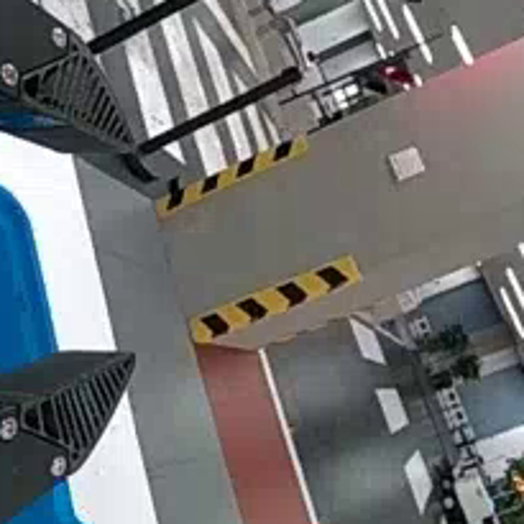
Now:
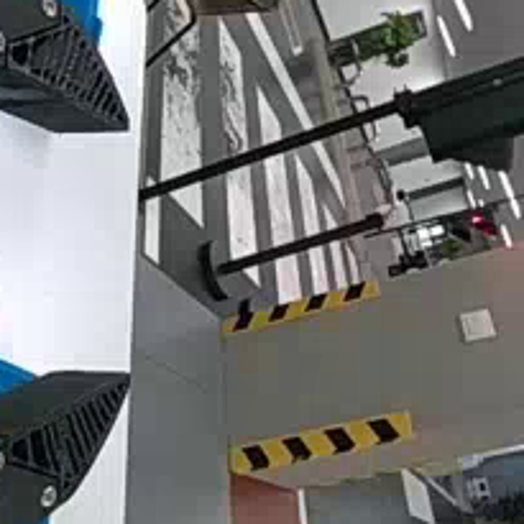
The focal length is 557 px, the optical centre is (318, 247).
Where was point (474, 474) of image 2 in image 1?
[414, 315]
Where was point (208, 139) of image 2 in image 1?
[97, 11]
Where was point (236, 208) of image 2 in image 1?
[143, 84]
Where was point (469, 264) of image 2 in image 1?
[390, 104]
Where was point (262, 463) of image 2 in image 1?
[221, 329]
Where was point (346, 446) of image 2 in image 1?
[299, 298]
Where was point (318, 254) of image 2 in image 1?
[237, 124]
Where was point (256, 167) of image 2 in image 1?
[156, 37]
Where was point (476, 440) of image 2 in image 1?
[417, 272]
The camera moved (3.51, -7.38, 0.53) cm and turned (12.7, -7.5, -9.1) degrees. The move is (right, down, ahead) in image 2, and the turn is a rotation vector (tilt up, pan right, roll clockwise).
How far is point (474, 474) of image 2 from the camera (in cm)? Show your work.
In image 1: (414, 315)
Lens distortion: small
Corrected for the turn = (414, 315) rotated by (-12.7, 7.5, 9.1) degrees = (476, 472)
Shift in x = 476 − 474 = 2 px, too small to triangulate
Estimated depth ≈ 1030.8 cm
